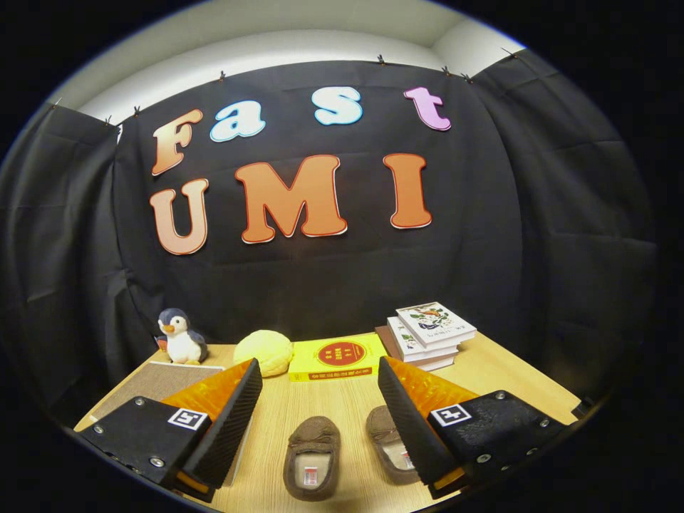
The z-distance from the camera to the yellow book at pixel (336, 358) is fifty-six centimetres.
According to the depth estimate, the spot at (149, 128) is sixty-nine centimetres from the camera.
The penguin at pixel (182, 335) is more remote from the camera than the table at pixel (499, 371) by twelve centimetres.
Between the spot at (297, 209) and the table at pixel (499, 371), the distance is eighty-two centimetres.
